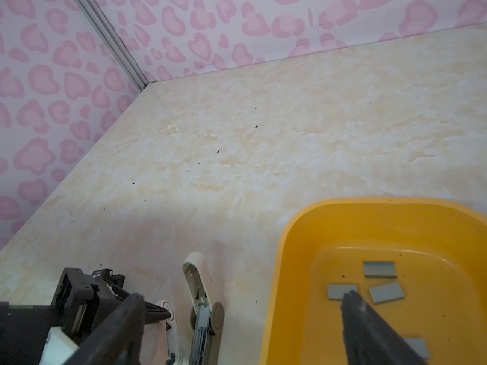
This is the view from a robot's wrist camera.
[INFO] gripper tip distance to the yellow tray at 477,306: 8.7 in
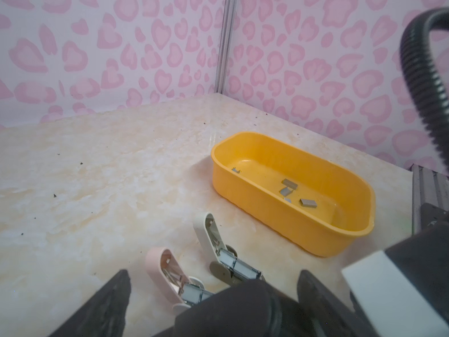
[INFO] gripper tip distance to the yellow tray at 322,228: 7.5 in
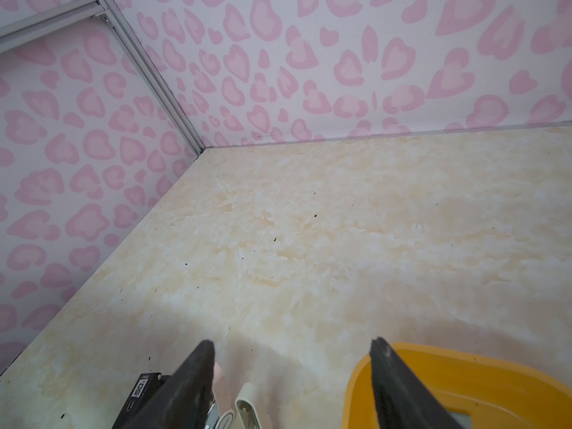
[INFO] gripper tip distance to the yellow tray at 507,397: 8.6 in
